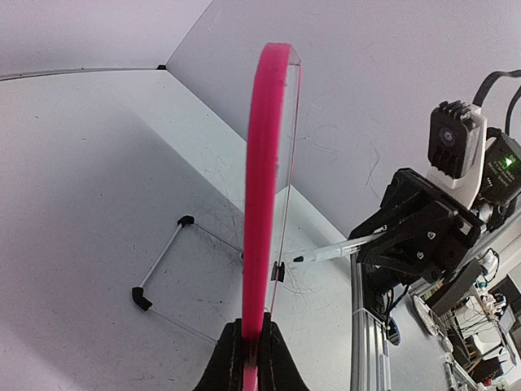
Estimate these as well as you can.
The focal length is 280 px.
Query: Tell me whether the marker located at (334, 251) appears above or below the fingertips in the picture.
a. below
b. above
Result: b.
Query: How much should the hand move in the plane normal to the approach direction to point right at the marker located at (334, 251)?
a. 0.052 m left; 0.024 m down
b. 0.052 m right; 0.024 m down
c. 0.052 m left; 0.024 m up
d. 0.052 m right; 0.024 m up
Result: b.
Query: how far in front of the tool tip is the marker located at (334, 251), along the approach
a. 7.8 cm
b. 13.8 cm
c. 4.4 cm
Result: a.
